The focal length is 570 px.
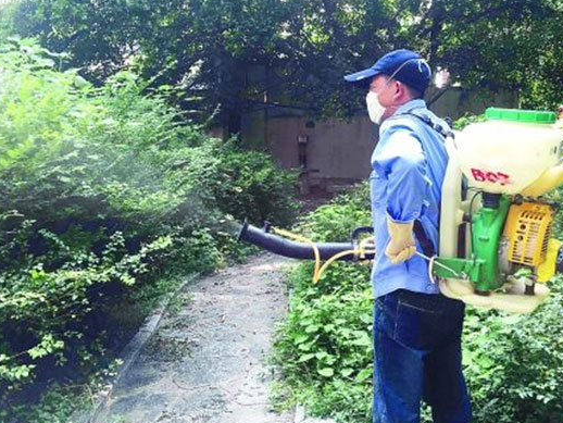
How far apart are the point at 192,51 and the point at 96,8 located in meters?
2.10

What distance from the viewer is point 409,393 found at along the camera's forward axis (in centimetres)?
217

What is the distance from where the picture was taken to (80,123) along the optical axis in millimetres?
3519

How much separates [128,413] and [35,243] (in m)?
1.17

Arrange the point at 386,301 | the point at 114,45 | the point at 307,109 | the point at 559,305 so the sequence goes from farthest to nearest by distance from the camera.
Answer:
the point at 307,109, the point at 114,45, the point at 559,305, the point at 386,301

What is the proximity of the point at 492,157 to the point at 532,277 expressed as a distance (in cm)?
49

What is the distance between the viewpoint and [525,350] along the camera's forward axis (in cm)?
269

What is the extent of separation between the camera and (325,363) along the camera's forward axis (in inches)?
142

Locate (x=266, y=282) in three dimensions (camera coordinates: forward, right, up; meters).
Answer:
(6.42, -0.17, -0.80)

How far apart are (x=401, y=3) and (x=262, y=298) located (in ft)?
22.8

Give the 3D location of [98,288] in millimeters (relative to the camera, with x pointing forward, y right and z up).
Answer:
(3819, -1240, -522)

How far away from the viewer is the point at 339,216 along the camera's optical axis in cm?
595

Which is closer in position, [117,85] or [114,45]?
[117,85]

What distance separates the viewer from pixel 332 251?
8.02 feet

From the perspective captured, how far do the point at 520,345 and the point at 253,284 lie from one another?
3926mm

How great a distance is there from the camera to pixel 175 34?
9.95 m

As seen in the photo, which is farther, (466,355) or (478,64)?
(478,64)

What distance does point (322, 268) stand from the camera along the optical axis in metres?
2.40

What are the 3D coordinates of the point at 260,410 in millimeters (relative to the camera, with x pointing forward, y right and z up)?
(3445, -129, -1212)

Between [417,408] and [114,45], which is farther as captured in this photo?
[114,45]

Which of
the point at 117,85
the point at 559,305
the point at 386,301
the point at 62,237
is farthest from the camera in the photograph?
the point at 117,85

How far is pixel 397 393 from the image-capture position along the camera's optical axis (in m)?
2.19

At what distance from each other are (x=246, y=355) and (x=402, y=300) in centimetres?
243
